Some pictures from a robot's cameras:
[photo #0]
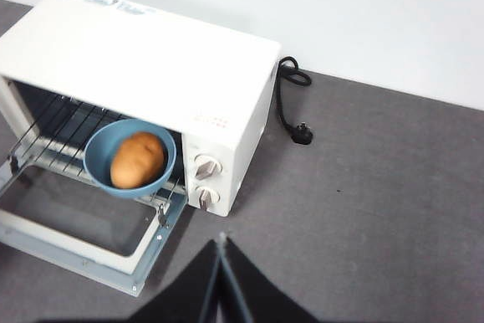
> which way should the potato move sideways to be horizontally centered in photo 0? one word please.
Right
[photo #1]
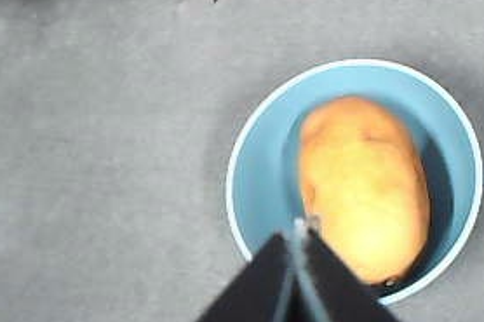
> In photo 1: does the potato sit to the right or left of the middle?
Right
